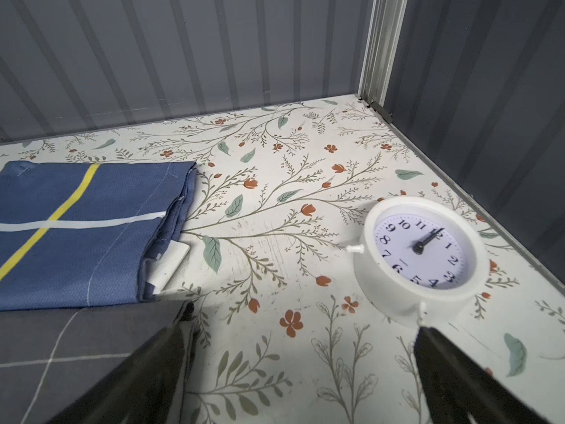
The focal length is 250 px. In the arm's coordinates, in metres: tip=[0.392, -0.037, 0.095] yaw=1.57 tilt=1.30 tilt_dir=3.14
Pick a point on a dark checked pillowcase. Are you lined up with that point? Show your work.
Dark checked pillowcase: pixel (64, 228)
Where the gripper would land if lowered straight down: (301, 397)
Error right in the image ≈ -0.201 m
Error up in the image ≈ 0.100 m
Image right, in the arm's axes = (cos(yaw), sin(yaw)) = (cos(1.57), sin(1.57)) = (0.001, 1.000)
Image up, in the arm's axes = (-sin(yaw), cos(yaw)) = (-1.000, 0.001)
Move = error right * image right + error up * image up = -0.201 * (0.001, 1.000) + 0.100 * (-1.000, 0.001) = (-0.100, -0.201) m
New position = tip + move = (0.392, -0.037) + (-0.100, -0.201) = (0.292, -0.238) m
Length of the move = sqrt((-0.100)^2 + (-0.201)^2) = 0.225 m
Lined up (within 0.02 m)? 0.225 >= 0.02, so no
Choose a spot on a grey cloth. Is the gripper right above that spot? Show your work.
Grey cloth: pixel (34, 357)
Where the gripper would land if lowered straight down: (301, 397)
Error right in the image ≈ -0.152 m
Error up in the image ≈ 0.010 m
Image right, in the arm's axes = (cos(yaw), sin(yaw)) = (cos(1.57), sin(1.57)) = (0.001, 1.000)
Image up, in the arm's axes = (-sin(yaw), cos(yaw)) = (-1.000, 0.001)
Move = error right * image right + error up * image up = -0.152 * (0.001, 1.000) + 0.010 * (-1.000, 0.001) = (-0.010, -0.152) m
New position = tip + move = (0.392, -0.037) + (-0.010, -0.152) = (0.382, -0.189) m
Length of the move = sqrt((-0.010)^2 + (-0.152)^2) = 0.152 m
Lined up (within 0.02 m)? 0.152 >= 0.02, so no
